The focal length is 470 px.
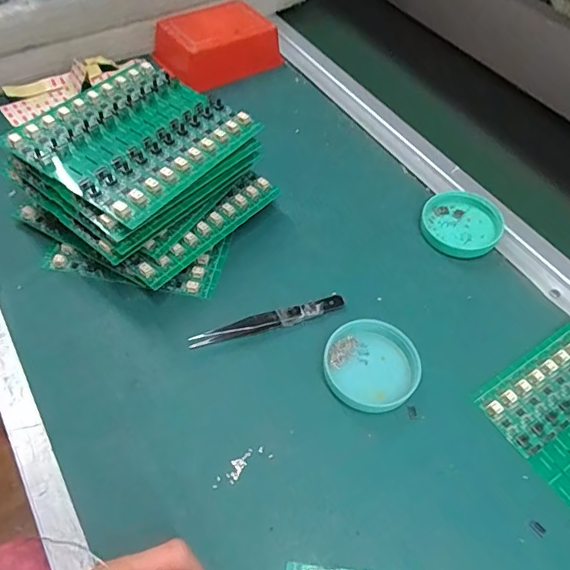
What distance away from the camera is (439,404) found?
0.32 meters

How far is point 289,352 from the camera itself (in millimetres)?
331

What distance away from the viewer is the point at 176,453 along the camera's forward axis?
0.29 m

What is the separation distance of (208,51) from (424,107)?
0.32 meters

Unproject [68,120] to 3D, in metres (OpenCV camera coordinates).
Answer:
(-0.161, -0.122, 0.348)

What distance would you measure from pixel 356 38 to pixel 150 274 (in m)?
0.49

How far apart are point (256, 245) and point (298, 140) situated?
5.83 inches

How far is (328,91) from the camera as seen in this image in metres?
0.53

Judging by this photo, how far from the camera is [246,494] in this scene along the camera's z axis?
0.28 metres

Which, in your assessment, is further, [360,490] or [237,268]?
[237,268]

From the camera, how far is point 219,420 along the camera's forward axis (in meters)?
0.30

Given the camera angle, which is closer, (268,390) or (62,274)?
(268,390)

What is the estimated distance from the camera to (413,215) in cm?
42.9

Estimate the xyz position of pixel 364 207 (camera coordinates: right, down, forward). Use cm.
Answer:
(7.3, -7.1, 43.3)

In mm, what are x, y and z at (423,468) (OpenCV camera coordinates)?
(86, 115, 292)

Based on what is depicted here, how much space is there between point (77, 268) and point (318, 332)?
19.2cm

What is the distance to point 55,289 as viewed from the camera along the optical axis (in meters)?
0.35

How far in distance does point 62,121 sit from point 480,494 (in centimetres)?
38.4

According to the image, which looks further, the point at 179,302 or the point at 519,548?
the point at 179,302

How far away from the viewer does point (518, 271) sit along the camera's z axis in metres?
0.40

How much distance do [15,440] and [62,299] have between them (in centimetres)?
10.3

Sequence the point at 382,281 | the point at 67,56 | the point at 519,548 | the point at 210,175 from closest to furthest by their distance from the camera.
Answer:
1. the point at 519,548
2. the point at 210,175
3. the point at 382,281
4. the point at 67,56

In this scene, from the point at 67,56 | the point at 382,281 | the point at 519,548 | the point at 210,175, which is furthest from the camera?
the point at 67,56
